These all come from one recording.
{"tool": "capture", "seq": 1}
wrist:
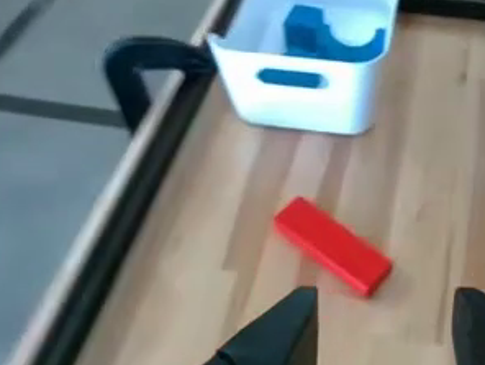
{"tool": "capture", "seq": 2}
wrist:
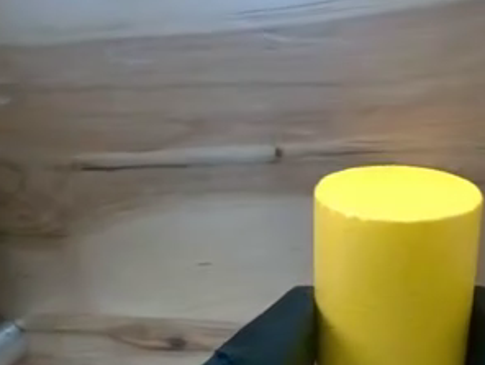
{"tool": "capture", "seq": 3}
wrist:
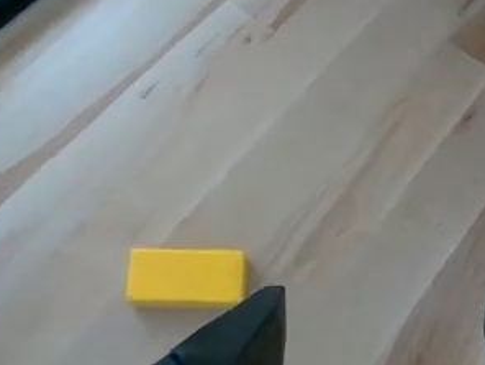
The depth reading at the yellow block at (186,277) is 29.0 cm.
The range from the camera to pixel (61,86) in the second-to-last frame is 14.1 cm.
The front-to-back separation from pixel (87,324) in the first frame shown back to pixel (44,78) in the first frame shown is 163.5 cm.
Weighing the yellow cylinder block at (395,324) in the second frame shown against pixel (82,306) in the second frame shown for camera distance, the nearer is the yellow cylinder block at (395,324) in the second frame shown.
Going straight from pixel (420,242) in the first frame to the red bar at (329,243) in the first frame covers 6.8 cm.
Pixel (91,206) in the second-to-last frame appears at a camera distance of 15.0 cm.
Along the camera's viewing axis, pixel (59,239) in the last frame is 32.4 cm out.
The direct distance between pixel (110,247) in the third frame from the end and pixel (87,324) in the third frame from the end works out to 5.7 cm.
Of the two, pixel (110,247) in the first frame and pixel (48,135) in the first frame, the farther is pixel (48,135) in the first frame.
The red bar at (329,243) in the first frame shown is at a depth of 36.9 cm.
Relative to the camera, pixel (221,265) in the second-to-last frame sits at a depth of 14.0 cm.
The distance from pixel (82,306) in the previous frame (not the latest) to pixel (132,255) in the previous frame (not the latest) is 2.7 cm.
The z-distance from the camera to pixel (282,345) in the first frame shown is 7.6 cm.
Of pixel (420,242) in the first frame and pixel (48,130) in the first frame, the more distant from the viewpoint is pixel (48,130) in the first frame.
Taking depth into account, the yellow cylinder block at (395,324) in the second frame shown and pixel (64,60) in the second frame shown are 10.0 cm apart.
